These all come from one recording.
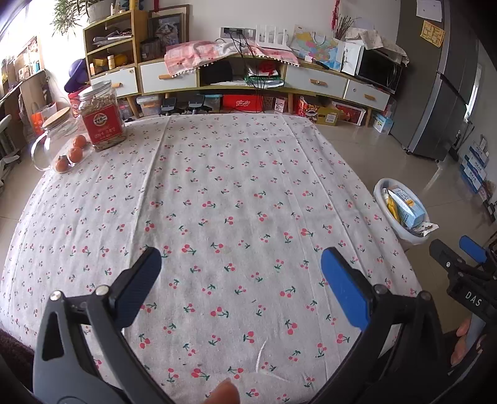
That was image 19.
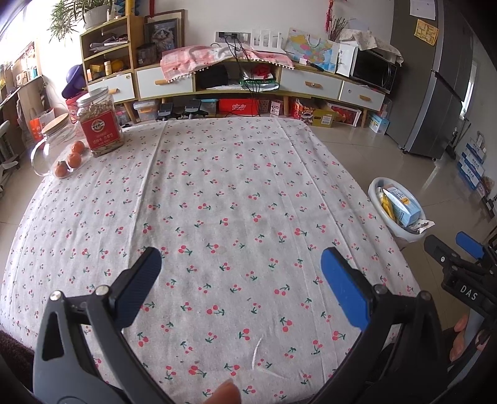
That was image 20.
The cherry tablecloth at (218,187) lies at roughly 31.3 centimetres from the camera.
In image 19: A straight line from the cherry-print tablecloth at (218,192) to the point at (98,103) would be 32.9 centimetres long.
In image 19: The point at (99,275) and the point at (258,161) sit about 32.0 centimetres from each other.
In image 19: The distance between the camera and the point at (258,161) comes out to 35.0 centimetres.
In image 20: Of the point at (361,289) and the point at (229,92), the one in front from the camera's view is the point at (361,289).
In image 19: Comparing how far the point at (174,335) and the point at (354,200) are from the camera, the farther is the point at (354,200).
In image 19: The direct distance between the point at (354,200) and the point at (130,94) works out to 134.2 centimetres.
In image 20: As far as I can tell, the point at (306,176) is 34.3 centimetres from the camera.
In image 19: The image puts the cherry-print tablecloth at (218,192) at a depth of 29.4 centimetres.
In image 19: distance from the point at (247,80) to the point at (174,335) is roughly 123.6 centimetres
